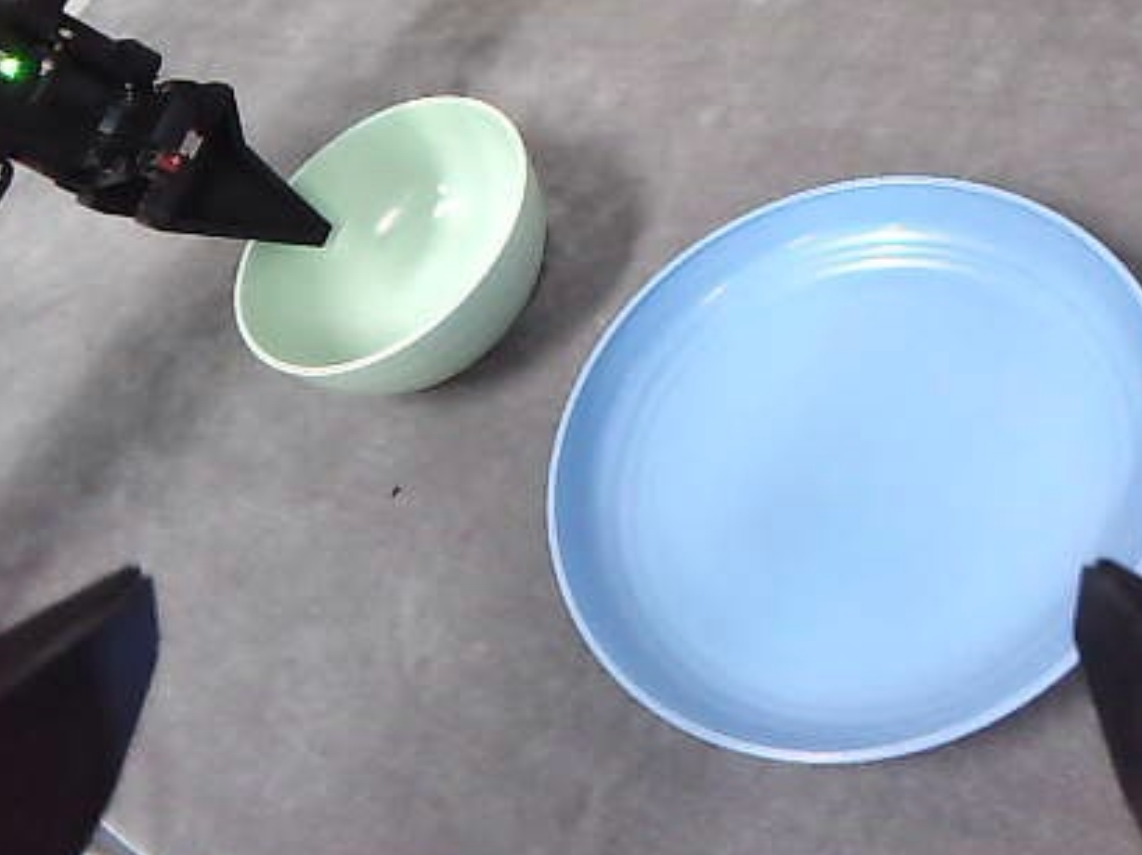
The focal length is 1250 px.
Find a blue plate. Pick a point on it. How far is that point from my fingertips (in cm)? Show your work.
Where the fingertips would meet: at (625, 604), depth: about 12.3 cm
Blue plate: at (862, 430), depth: about 40.4 cm
Ahead = object depth - fingertip depth = 40.4 - 12.3 = 28.1 cm
Right of the fingertips: about 7.8 cm
Down from the fingertips: about 1.1 cm
Distance = sqrt(ahead^2 + right^2 + down^2) = sqrt(28.1^2 + 7.8^2 + 1.1^2) = 29.2 cm
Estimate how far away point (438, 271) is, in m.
0.54
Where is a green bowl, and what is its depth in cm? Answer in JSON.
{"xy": [421, 277], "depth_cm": 54.1}
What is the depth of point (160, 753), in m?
0.46
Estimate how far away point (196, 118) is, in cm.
47.8
